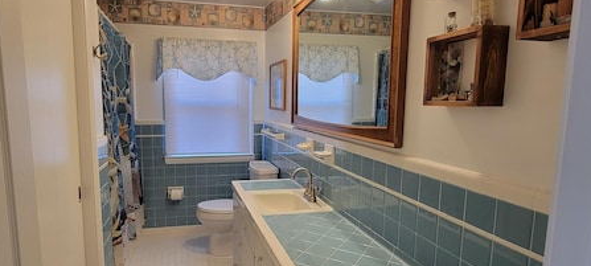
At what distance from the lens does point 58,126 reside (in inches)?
47.8

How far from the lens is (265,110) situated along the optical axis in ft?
12.0

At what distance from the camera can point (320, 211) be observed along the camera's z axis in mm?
2016

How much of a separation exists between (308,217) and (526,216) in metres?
1.13

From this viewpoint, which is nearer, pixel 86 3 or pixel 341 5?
pixel 86 3

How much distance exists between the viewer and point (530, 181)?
94 centimetres

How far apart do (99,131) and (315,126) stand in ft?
4.24

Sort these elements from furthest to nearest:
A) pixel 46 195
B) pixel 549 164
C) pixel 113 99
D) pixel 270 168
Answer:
pixel 270 168
pixel 113 99
pixel 46 195
pixel 549 164

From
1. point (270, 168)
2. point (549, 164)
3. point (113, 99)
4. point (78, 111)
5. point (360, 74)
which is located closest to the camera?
point (549, 164)

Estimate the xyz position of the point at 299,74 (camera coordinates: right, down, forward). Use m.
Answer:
(0.02, -0.43, 2.59)

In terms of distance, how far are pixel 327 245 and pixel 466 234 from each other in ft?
1.98

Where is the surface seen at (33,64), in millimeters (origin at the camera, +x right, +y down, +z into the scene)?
(-824, -216, 1024)

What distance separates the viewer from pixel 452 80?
47.3 inches

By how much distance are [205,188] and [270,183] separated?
125cm

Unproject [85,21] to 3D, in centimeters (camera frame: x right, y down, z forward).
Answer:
(-93, -49, 146)

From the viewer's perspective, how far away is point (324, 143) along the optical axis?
2170 mm

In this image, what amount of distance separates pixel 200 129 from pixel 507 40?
9.86 ft

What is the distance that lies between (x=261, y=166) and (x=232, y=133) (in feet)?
1.85

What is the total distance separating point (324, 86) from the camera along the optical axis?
7.30ft

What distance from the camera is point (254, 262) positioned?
1.84 m

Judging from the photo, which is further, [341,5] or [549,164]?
[341,5]

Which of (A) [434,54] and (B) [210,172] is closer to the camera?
(A) [434,54]

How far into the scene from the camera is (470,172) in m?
1.13
